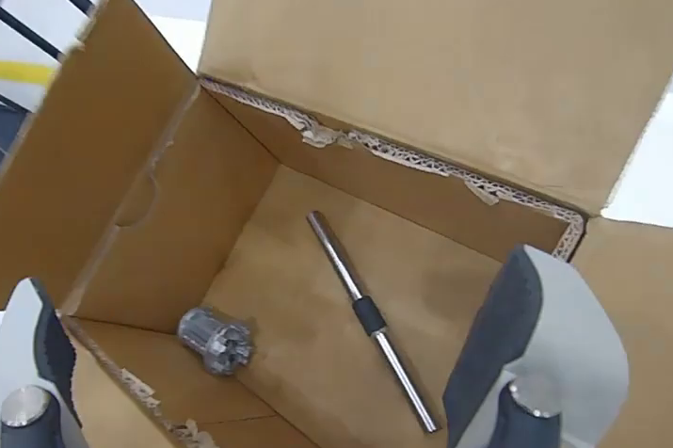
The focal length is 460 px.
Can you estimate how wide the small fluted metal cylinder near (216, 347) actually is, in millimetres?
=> 44 millimetres
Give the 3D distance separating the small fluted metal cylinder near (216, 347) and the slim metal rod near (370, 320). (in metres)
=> 0.135 metres
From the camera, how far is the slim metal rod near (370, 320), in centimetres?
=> 39.1 centimetres
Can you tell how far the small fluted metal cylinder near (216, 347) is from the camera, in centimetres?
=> 40.0 centimetres
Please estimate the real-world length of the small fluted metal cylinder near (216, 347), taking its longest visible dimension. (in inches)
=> 2.9 inches
